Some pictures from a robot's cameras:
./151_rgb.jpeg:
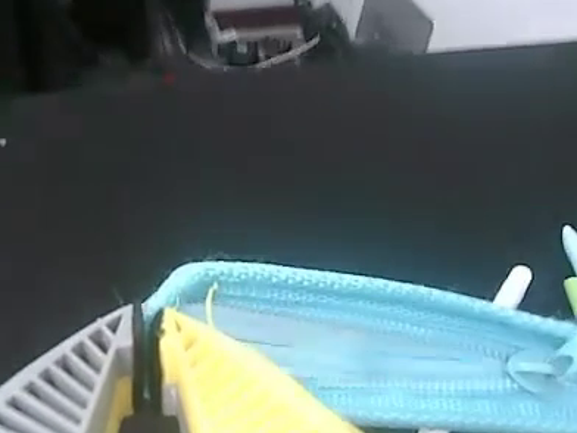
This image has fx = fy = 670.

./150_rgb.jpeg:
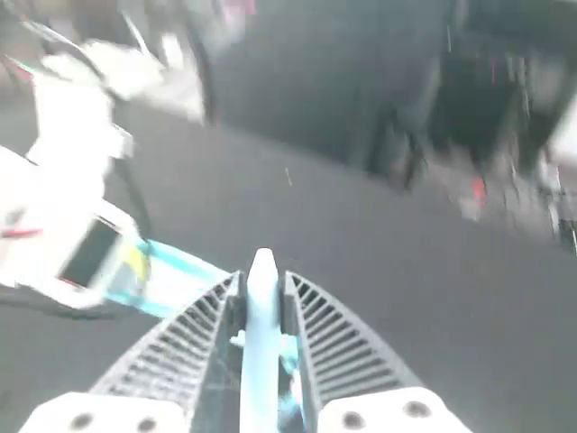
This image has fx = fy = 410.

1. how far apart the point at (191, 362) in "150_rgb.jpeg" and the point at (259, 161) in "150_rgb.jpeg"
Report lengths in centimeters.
47.1 cm
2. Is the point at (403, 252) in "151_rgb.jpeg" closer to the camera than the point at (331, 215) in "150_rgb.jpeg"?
yes
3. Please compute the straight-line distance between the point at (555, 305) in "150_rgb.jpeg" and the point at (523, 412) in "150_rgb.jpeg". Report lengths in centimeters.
12.3 cm
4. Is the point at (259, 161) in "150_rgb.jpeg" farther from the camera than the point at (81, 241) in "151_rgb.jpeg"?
yes
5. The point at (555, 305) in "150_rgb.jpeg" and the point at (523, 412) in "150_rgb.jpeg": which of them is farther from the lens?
the point at (555, 305) in "150_rgb.jpeg"
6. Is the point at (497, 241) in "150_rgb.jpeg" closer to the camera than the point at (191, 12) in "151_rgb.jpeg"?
yes
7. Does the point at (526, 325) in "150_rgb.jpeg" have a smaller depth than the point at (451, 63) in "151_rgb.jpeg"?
yes
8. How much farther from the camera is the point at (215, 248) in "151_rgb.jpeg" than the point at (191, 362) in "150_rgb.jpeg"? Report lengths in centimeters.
31.4 cm
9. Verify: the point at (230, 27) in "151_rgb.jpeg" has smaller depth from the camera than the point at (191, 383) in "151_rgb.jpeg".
no
